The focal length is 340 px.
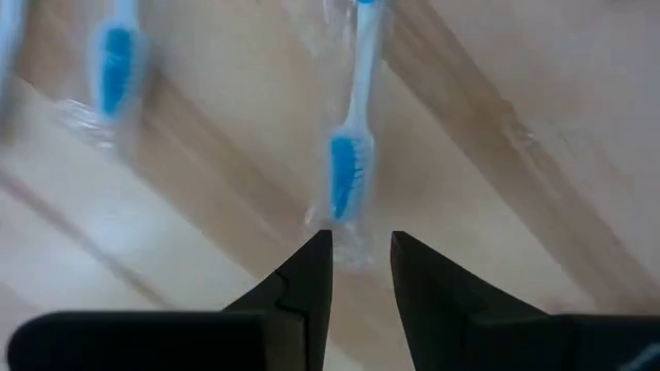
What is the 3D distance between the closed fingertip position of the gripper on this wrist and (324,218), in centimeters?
1.8

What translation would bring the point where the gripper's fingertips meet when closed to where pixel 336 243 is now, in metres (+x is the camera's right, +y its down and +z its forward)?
(-0.008, 0.002, 0.014)

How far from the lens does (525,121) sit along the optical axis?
0.335ft

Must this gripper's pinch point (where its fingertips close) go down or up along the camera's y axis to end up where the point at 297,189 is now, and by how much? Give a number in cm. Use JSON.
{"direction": "up", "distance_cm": 1.8}

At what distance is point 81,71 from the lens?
108 millimetres

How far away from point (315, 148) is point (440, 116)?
4.1 centimetres

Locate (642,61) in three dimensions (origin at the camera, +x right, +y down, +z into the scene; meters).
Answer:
(0.088, -0.035, 0.094)

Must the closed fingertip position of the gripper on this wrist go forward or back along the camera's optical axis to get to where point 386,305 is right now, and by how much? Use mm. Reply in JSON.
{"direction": "forward", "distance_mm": 22}

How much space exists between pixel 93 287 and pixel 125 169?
6.0 cm

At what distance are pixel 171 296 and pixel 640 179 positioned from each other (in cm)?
17.5

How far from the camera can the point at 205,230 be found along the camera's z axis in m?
0.126

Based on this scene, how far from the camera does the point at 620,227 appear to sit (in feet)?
0.367

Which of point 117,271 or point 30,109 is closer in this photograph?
point 30,109

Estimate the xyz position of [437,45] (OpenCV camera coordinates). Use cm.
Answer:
(3.1, -4.1, 9.7)

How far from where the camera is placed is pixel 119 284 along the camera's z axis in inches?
5.49

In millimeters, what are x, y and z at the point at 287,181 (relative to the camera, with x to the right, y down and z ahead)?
(-15, -2, 116)

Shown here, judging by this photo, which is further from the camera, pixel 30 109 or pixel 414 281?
pixel 30 109

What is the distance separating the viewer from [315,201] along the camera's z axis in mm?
118

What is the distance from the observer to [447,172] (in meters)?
0.110

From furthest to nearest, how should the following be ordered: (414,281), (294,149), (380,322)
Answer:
1. (380,322)
2. (294,149)
3. (414,281)

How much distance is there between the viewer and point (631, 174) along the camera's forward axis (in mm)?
105

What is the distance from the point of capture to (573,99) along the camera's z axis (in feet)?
0.324

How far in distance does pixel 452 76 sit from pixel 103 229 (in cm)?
13.8

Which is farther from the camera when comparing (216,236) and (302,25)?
(216,236)

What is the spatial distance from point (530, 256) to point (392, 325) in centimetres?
5.8

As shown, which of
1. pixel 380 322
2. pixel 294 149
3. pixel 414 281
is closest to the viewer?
pixel 414 281
